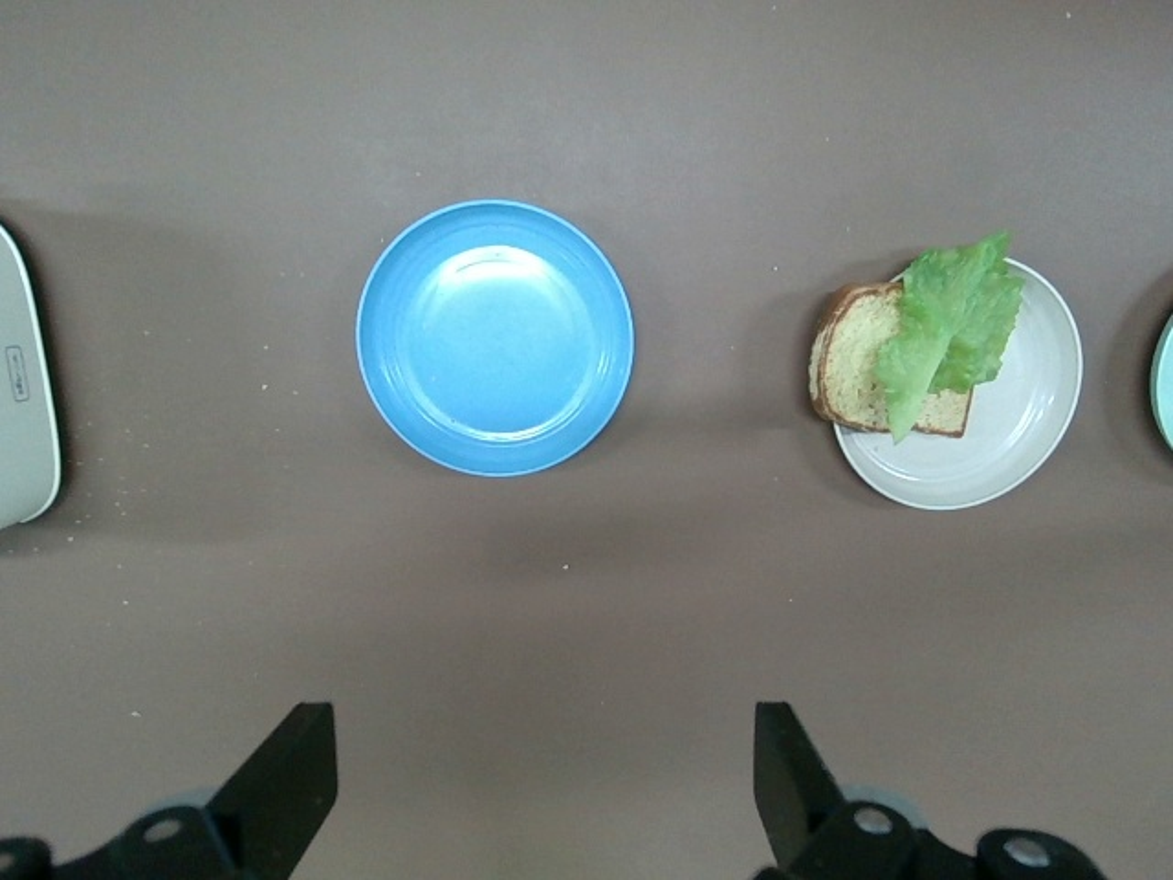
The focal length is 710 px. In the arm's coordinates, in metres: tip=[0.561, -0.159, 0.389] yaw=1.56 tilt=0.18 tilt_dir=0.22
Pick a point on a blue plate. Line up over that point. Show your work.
Blue plate: at (495, 330)
Spot straight below the gripper: (557, 397)
Error right in the image ≈ -0.045 m
Error up in the image ≈ 0.052 m
Image right, in the arm's axes = (cos(yaw), sin(yaw)) = (cos(1.56), sin(1.56)) = (0.011, 1.000)
Image up, in the arm's axes = (-sin(yaw), cos(yaw)) = (-1.000, 0.011)
Move = error right · image right + error up · image up = -0.045 · (0.011, 1.000) + 0.052 · (-1.000, 0.011) = (-0.052, -0.044) m
Target = tip + move = (0.561, -0.159) + (-0.052, -0.044) = (0.509, -0.203) m
Distance to move = √((-0.052)² + (-0.044)²) = 0.068 m
Lined up to begin with (within 0.02 m)? 0.068 ≥ 0.02, so no
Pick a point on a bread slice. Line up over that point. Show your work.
Bread slice: at (862, 319)
Spot straight below the gripper: (557, 397)
Error right in the image ≈ 0.215 m
Error up in the image ≈ 0.056 m
Image right, in the arm's axes = (cos(yaw), sin(yaw)) = (cos(1.56), sin(1.56)) = (0.011, 1.000)
Image up, in the arm's axes = (-sin(yaw), cos(yaw)) = (-1.000, 0.011)
Move = error right · image right + error up · image up = 0.215 · (0.011, 1.000) + 0.056 · (-1.000, 0.011) = (-0.054, 0.216) m
Target = tip + move = (0.561, -0.159) + (-0.054, 0.216) = (0.507, 0.057) m
Distance to move = √((-0.054)² + 0.216²) = 0.223 m
Lined up to begin with (within 0.02 m)? 0.223 ≥ 0.02, so no
